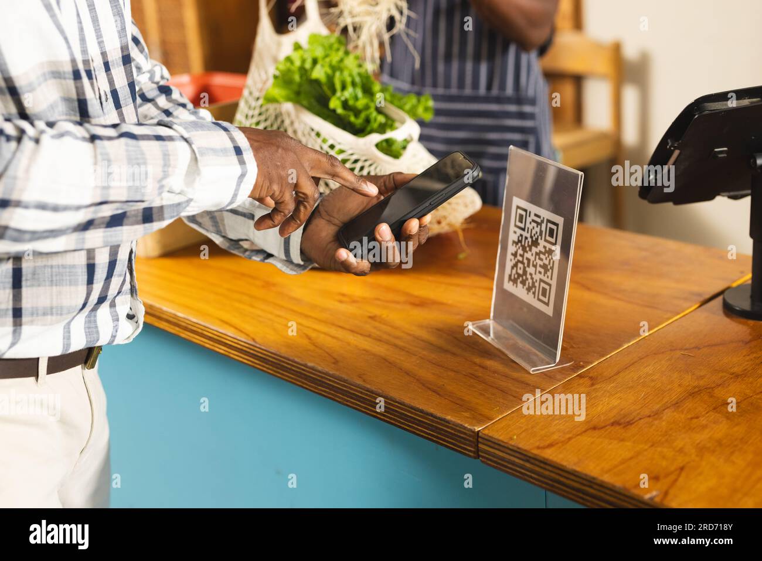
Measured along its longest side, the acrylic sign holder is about 0.2 meters.
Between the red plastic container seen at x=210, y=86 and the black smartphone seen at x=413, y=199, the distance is 0.7 meters.
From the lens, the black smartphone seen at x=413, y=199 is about 1.2 meters away.
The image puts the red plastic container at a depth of 1.8 meters.
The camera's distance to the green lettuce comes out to 1.4 meters.
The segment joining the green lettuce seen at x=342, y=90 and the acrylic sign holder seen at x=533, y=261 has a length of 0.4 meters.
